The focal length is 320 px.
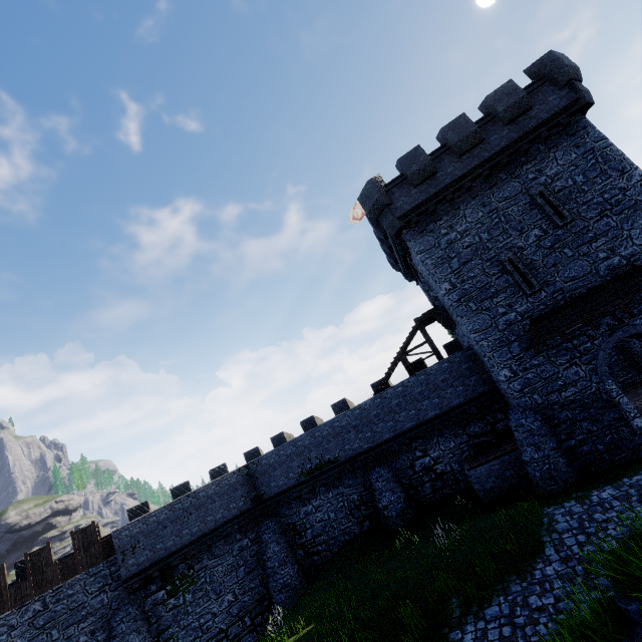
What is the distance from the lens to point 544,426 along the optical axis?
45.1 feet

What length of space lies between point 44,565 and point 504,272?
2820 centimetres

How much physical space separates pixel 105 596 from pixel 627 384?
3224cm

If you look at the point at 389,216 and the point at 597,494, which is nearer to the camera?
the point at 597,494

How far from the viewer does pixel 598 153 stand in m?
14.9

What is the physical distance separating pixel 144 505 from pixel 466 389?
23133mm

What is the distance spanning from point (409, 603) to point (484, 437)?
10657 mm

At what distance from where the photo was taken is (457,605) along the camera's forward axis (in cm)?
891

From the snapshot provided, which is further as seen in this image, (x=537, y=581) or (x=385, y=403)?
(x=385, y=403)

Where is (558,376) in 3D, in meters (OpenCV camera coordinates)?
(10.45, 2.45, 14.13)

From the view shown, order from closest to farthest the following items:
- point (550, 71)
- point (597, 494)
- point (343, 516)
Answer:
point (597, 494) < point (550, 71) < point (343, 516)

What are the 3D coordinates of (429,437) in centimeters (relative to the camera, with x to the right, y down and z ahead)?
(638, 685, 1883)

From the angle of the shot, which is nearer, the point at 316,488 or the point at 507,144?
the point at 507,144

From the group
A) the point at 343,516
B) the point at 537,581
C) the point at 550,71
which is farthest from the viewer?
the point at 343,516

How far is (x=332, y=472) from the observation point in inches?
790

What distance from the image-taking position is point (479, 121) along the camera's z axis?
54.5 ft

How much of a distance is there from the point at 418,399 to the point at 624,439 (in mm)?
8803

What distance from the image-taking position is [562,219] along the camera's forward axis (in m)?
14.9

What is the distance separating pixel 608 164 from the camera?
1469cm

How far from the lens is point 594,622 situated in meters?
5.69

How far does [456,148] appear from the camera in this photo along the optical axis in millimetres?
16359

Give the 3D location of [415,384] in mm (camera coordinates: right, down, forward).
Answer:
(5634, 3786, 19078)

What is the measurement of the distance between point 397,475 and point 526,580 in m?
10.4
